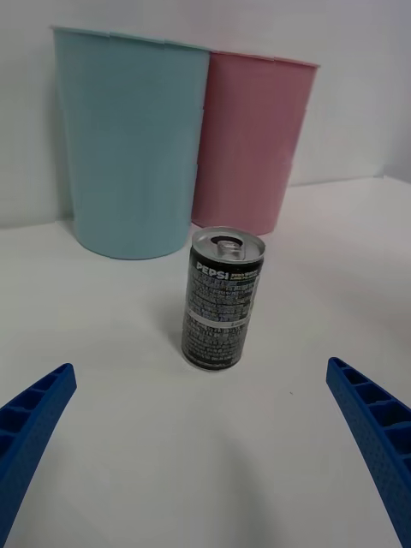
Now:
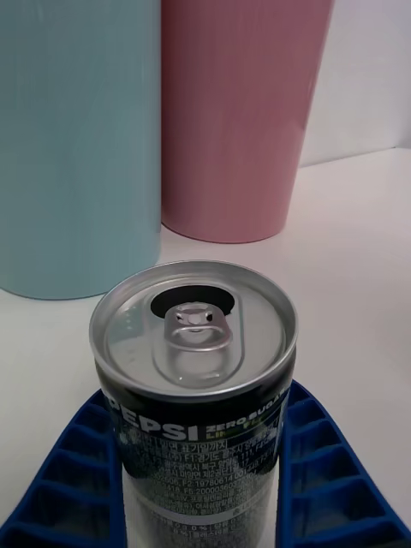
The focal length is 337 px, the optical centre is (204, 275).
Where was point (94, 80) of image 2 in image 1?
[168, 131]
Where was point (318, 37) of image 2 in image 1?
[300, 106]
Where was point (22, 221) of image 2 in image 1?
[114, 207]
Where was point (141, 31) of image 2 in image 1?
[195, 105]
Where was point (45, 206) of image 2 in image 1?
[129, 200]
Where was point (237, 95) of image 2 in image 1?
[247, 139]
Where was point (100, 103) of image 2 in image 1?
[169, 144]
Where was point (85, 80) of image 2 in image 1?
[163, 131]
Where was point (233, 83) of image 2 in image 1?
[245, 132]
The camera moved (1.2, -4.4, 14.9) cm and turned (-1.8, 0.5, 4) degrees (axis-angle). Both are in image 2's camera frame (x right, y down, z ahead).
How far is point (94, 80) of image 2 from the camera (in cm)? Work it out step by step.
Match in image 1: (168, 131)
Lens distortion: small
With the camera's turn undone = (168, 131) rotated by (1.8, -0.5, -4) degrees = (154, 121)
Parallax in x = 154 - 94 = 60 px
Pixels from centre = 154 - 204 = -50 px
Depth = (focal length × move right - pixels from centre × move ahead) / parallax = (337 × 1.2 - (-50) × 14.9) / 60 = (404.4 - (-745)) / 60 = 1149.4 / 60 = 19.2 cm
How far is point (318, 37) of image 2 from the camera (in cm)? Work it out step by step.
Match in image 1: (300, 106)
Lens distortion: small
With the camera's turn undone = (300, 106) rotated by (1.8, -0.5, -4) degrees = (286, 87)
Parallax in y = 87 - 37 = 50 px
Pixels from centre = 87 - 275 = -188 px
Depth = (focal length × move down - pixels from centre × move ahead) / parallax = (337 × (-4.4) - (-188) × 14.9) / 50 = (-1482.8 - (-2801.2)) / 50 = 1318.4 / 50 = 26.4 cm
